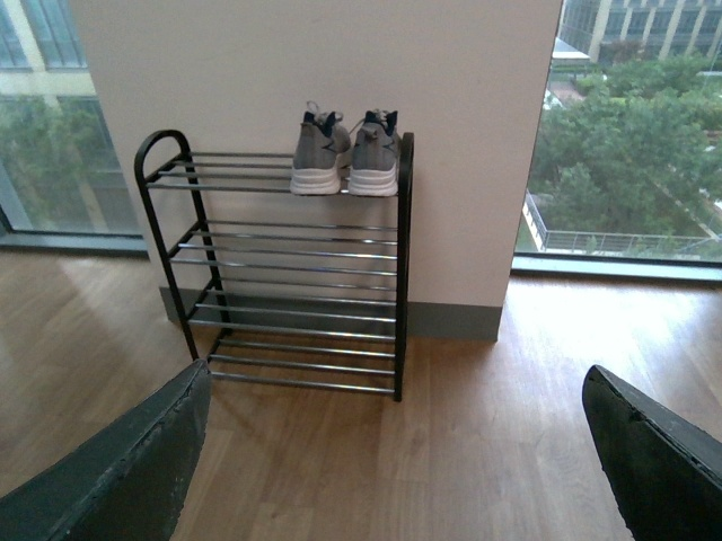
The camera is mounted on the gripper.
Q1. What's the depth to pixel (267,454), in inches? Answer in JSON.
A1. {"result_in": 35.7}

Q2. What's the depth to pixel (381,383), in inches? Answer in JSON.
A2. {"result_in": 41.9}

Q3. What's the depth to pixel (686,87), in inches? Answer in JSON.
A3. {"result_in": 40.9}

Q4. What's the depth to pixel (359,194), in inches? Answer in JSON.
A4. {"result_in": 29.5}

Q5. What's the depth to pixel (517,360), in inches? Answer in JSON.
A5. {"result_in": 44.0}

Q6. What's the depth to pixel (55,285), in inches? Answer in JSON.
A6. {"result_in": 57.6}

